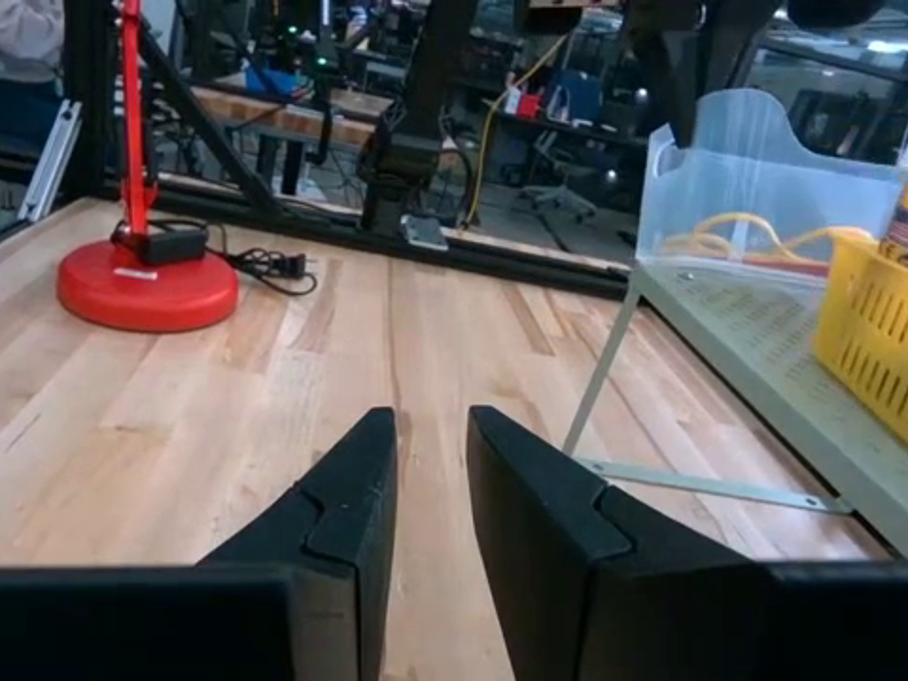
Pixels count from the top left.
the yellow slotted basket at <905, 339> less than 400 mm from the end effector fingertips yes
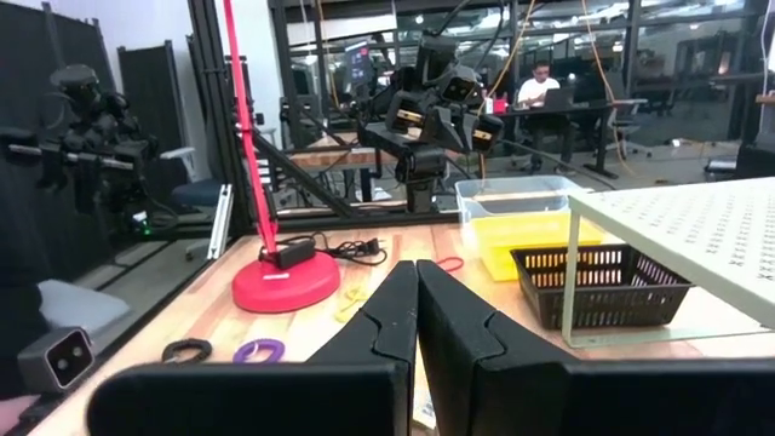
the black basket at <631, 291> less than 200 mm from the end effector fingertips no
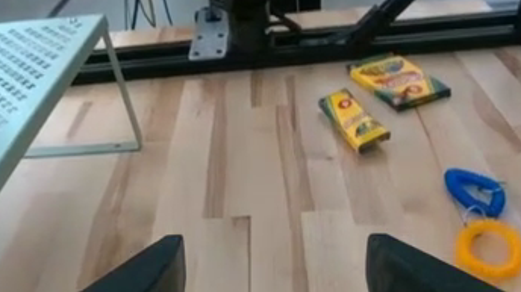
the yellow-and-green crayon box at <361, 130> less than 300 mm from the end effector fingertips no
